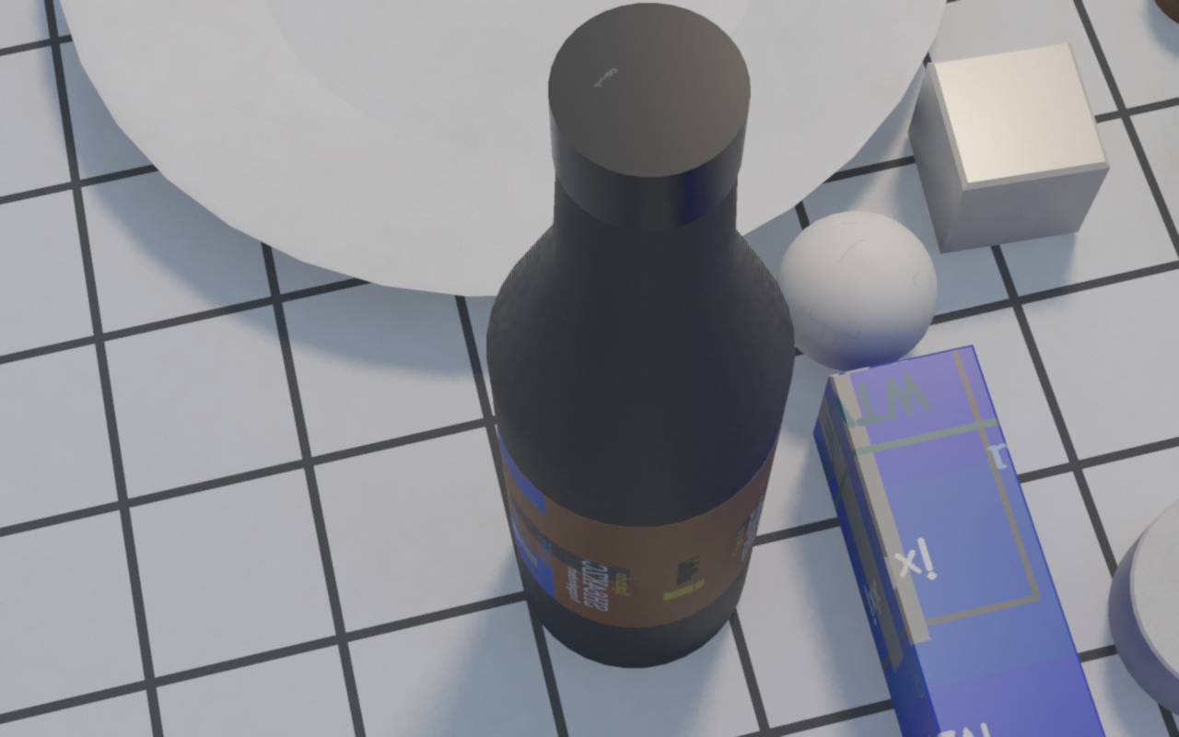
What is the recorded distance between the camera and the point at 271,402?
504 mm

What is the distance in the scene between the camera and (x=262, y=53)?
0.54 m

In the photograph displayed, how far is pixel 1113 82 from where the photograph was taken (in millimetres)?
540

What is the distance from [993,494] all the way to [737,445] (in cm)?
12.4

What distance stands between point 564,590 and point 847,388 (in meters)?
0.09

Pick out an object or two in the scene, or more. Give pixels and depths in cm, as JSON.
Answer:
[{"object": "bottle", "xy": [640, 347], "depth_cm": 31.8}]

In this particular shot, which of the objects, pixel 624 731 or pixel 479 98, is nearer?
pixel 624 731

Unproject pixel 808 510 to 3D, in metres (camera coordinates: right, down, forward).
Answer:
(0.058, 0.038, 0.490)

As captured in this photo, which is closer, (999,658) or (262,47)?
(999,658)

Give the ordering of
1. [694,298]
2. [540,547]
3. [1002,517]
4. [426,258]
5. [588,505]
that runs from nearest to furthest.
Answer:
1. [694,298]
2. [588,505]
3. [540,547]
4. [1002,517]
5. [426,258]

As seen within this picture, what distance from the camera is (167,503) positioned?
1.617ft

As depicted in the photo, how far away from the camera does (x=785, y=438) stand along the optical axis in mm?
498

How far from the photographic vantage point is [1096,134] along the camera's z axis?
1.602 ft

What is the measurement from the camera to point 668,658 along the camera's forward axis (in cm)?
46.9

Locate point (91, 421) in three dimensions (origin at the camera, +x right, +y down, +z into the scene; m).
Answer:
(-0.135, 0.014, 0.502)

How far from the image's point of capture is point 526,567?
44.5cm

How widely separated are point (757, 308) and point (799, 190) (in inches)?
6.80

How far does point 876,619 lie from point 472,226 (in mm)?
152
